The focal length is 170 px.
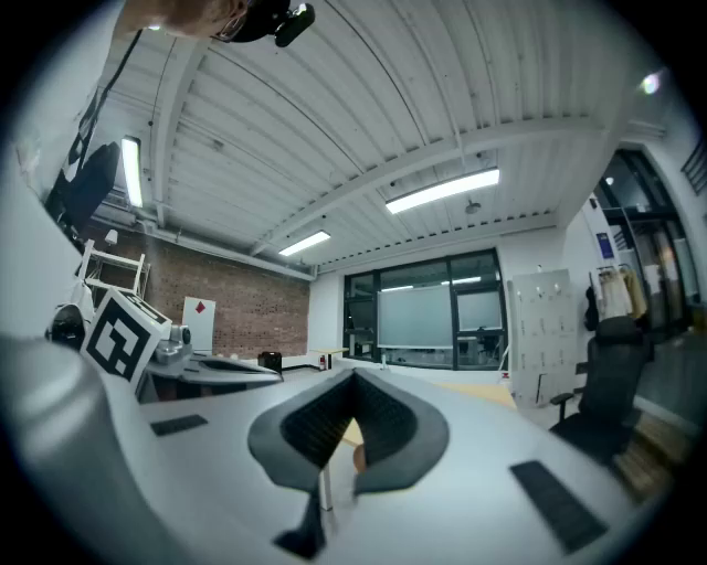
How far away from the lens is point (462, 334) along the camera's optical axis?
2.645 m

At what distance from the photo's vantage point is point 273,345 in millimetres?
3632

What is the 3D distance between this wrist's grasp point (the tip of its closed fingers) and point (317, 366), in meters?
4.609

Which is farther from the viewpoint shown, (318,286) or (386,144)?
(318,286)

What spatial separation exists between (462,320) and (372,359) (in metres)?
2.056

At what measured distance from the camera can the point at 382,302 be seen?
3.743m

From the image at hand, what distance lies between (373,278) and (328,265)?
4.222 ft

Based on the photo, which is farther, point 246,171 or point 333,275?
point 333,275

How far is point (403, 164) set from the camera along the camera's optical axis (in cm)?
133.5

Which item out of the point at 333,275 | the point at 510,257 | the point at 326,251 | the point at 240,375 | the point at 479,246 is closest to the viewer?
the point at 240,375

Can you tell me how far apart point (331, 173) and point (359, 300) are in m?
2.936

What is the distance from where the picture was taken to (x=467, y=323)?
2.640 metres

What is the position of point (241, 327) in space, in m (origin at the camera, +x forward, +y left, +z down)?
(3.096, 2.442, 0.866)

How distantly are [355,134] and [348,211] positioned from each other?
1184mm

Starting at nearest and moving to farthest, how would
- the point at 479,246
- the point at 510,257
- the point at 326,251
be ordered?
the point at 510,257, the point at 479,246, the point at 326,251

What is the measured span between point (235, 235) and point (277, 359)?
2706mm

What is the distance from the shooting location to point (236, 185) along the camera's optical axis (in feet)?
5.456

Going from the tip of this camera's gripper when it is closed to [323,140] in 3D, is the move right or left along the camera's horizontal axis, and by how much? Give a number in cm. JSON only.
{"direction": "left", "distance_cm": 30.0}

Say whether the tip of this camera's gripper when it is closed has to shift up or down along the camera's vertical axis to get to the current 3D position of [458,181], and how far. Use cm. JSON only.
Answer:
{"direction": "up", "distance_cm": 100.7}

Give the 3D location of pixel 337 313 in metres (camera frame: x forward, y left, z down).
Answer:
(4.036, 0.458, 0.674)

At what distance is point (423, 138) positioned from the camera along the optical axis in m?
1.166

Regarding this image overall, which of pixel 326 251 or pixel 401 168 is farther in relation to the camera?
pixel 326 251

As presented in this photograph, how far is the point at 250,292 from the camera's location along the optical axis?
3.356 meters

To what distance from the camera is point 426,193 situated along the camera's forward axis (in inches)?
56.42

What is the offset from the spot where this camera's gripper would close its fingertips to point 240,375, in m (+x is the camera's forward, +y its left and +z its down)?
(0.024, 0.104, 0.033)

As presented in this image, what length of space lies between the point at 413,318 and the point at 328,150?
10.159 feet

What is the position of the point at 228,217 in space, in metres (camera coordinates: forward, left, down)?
(2.269, 2.134, -1.147)
